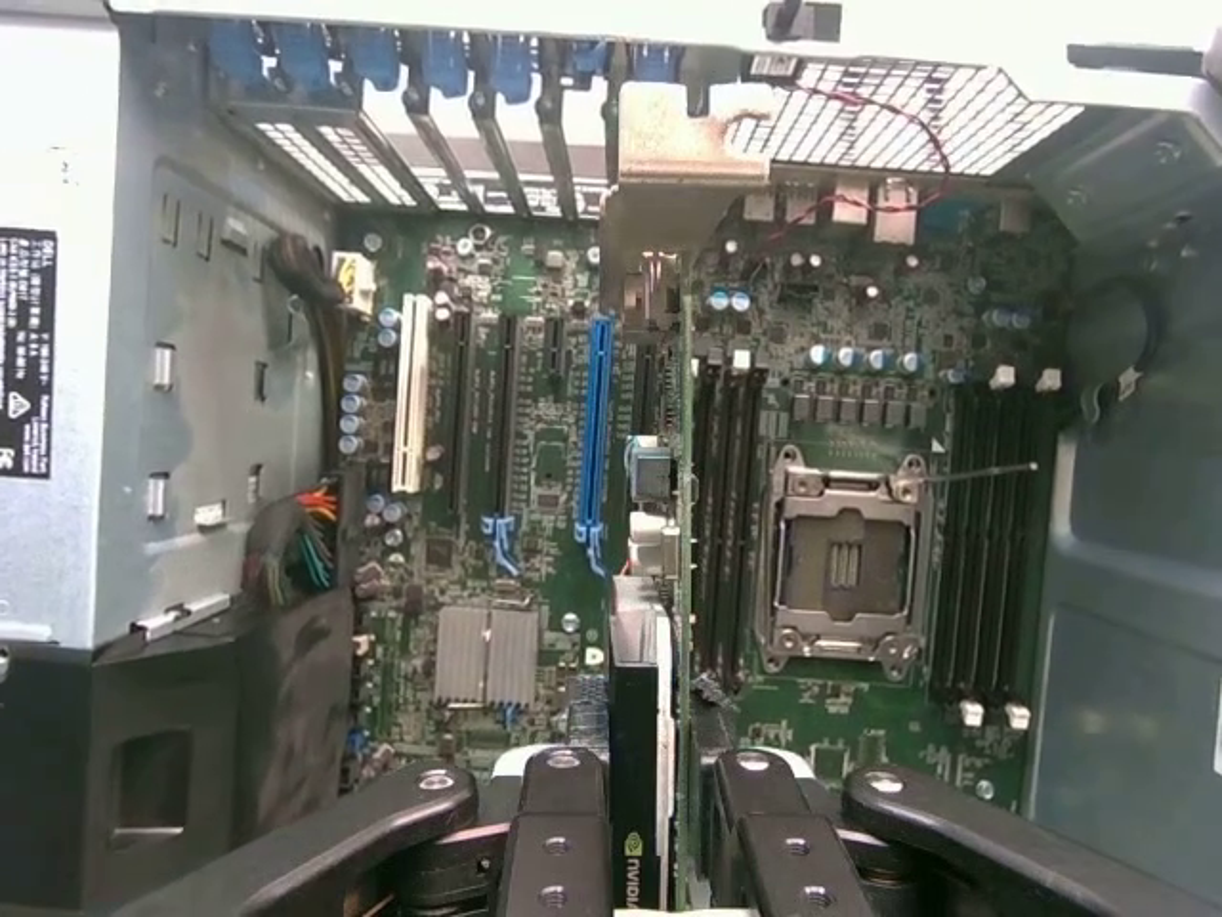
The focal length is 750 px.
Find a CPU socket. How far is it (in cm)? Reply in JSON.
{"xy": [842, 583], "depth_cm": 33.7}
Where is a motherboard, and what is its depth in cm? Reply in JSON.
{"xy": [863, 386], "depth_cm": 33.4}
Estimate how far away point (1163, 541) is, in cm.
26.9
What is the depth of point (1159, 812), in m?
0.259
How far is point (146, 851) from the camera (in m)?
0.210
